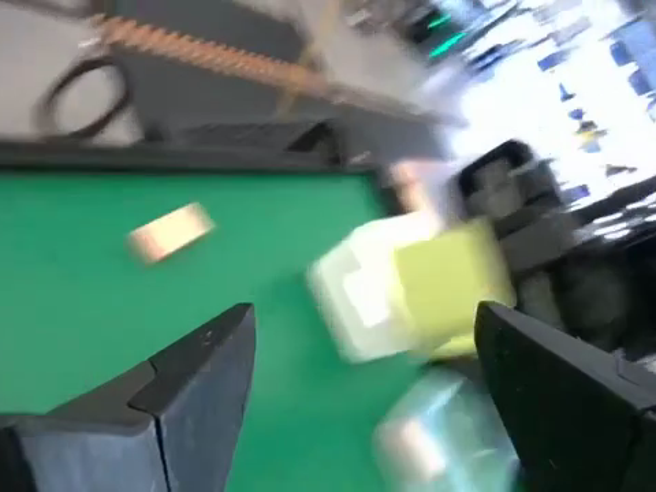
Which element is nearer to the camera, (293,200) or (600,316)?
(600,316)

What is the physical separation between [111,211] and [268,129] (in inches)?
30.46

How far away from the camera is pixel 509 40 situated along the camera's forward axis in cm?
441.3

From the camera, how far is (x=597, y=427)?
65 mm

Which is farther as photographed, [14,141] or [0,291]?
[14,141]

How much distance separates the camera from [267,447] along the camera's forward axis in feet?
1.18

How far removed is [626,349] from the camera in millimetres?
202

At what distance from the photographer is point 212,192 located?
443mm

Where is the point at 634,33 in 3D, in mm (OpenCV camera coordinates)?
(2670, -1850, 3859)

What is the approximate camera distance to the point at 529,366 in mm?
82

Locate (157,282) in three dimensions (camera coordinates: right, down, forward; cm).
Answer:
(-13.7, 2.9, 35.4)

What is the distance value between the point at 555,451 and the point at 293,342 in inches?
14.51

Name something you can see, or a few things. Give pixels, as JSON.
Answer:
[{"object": "block", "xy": [450, 286]}]

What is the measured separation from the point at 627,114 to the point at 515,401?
487.6 centimetres

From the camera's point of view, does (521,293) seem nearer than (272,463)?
Yes

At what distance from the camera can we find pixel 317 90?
8.309ft

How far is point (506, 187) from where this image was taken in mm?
237

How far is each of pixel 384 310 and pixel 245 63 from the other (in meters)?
1.99
